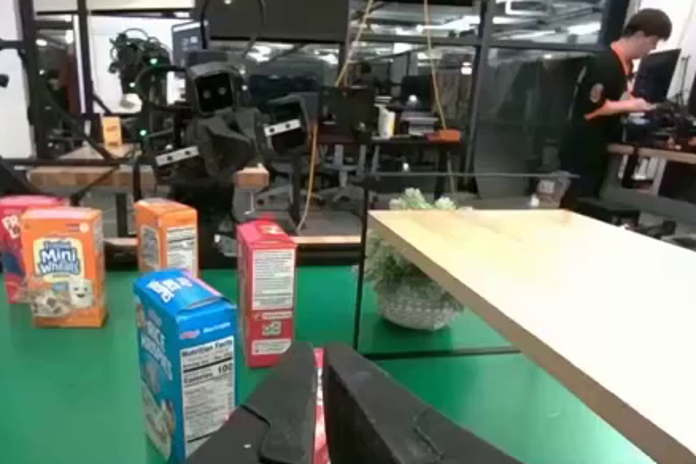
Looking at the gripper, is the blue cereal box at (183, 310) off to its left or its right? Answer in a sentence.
To bring the tool in line with the blue cereal box at (183, 310), nudge it left.
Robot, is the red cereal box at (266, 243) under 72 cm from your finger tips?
yes
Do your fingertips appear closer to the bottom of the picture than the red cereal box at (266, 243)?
Yes.
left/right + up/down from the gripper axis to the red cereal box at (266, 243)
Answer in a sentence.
Aligning the claw with the red cereal box at (266, 243) in gripper coordinates takes 2.4 cm to the left and 6.9 cm down.
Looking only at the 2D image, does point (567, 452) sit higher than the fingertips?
No.
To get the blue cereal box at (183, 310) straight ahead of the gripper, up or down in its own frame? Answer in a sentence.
To aim directly at the blue cereal box at (183, 310), the end effector must shift, in its own frame, down.
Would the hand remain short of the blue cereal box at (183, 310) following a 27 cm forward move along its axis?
no
